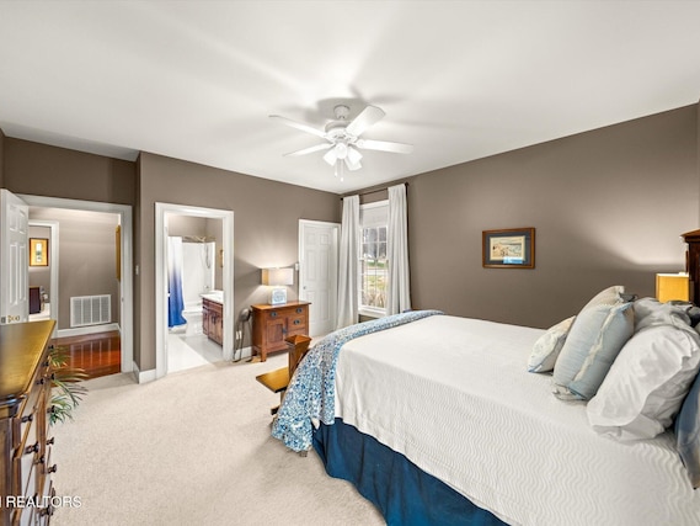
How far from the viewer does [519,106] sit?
240 centimetres

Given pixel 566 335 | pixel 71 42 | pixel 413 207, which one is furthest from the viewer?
pixel 413 207

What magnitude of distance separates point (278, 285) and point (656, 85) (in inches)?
176

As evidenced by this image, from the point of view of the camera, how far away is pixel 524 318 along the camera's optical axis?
10.7ft

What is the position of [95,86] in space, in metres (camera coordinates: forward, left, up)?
(2.27, 1.86, 1.29)

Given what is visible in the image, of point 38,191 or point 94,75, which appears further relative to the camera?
point 38,191

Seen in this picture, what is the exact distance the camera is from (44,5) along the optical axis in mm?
1580

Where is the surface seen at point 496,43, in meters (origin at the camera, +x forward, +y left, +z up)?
(1.71, -0.88, 1.30)

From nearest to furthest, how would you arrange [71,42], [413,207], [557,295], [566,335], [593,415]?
[593,415] → [566,335] → [71,42] → [557,295] → [413,207]

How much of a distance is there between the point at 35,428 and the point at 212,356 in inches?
136

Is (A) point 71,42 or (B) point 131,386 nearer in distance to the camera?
(A) point 71,42

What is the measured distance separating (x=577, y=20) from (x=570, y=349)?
5.72 ft

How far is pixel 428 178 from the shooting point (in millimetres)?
4204

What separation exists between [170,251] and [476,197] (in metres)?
5.64

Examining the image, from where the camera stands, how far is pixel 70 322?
5.75 m

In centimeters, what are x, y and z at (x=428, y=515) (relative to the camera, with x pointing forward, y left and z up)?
(145, -40, -125)

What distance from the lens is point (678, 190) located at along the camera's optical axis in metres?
2.38

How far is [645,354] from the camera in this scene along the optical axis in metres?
0.98

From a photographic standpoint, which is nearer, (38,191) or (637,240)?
(637,240)

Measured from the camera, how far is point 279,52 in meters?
1.85

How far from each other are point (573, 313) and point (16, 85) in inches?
201

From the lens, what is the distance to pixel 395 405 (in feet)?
5.36

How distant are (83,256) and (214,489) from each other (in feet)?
20.1
